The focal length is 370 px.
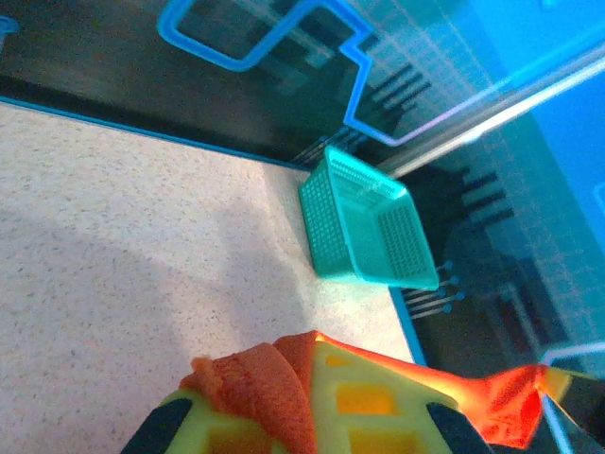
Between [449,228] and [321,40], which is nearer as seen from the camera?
[321,40]

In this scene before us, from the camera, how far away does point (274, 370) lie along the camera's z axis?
73 mm

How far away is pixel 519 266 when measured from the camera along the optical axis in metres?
0.76

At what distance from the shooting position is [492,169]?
804 millimetres

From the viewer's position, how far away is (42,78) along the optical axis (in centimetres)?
39.6

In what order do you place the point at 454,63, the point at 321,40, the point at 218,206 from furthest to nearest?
the point at 454,63
the point at 218,206
the point at 321,40

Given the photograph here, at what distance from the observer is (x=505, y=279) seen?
779 mm

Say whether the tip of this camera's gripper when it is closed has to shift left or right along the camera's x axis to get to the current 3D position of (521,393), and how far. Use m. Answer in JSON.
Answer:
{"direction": "right", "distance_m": 0.249}

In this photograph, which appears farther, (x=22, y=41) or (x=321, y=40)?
(x=321, y=40)

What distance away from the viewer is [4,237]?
340 mm

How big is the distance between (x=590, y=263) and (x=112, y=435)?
811 millimetres

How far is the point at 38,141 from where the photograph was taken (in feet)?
1.30

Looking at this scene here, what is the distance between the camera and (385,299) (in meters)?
0.84

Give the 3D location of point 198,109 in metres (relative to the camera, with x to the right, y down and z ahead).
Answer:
(-0.148, -0.168, 0.526)

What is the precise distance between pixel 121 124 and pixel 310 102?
0.931ft

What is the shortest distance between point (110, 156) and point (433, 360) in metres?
0.80

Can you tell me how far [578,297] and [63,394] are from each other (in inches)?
32.66

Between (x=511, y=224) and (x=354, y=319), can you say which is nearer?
(x=354, y=319)

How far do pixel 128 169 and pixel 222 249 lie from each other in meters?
0.16

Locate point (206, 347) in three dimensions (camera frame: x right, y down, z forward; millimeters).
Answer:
(-118, 149, 453)

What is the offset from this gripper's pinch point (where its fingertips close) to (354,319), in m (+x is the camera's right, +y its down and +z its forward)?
(0.101, 0.146, 0.625)

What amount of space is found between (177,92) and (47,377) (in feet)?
1.16

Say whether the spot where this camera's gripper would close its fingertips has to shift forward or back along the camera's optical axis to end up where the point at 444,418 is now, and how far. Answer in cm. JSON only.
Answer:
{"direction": "back", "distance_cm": 3.5}

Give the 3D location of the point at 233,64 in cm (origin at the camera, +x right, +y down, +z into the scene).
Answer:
(-8.7, -20.5, 46.5)

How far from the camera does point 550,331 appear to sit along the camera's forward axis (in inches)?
28.48

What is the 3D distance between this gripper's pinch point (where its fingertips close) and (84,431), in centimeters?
34.3

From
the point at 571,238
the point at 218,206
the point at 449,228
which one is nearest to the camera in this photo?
the point at 218,206
